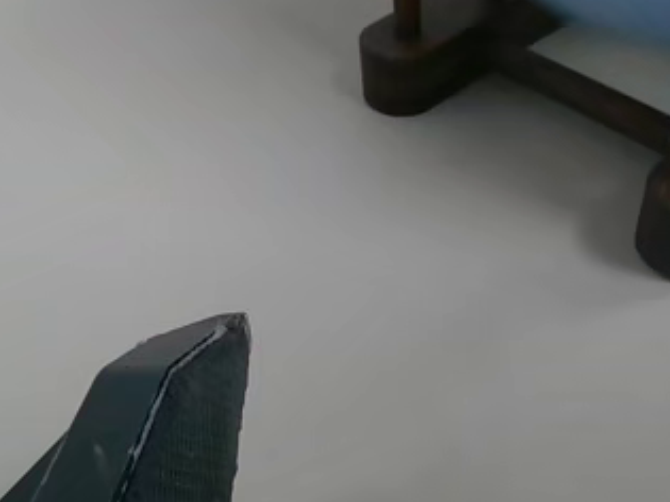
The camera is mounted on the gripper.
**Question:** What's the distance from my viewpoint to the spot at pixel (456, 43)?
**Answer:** Roughly 23.2 centimeters.

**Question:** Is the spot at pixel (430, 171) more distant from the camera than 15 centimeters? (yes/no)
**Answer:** Yes.

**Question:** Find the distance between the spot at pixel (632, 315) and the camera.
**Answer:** Roughly 17.8 centimeters.

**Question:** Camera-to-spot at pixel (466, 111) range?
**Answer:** Roughly 23.7 centimeters.

